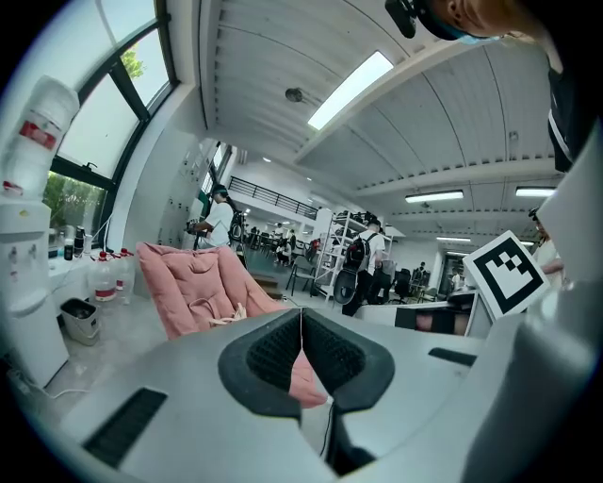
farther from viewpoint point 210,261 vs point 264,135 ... point 264,135
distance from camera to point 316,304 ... 2.74 metres
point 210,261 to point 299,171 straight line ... 3.05 metres
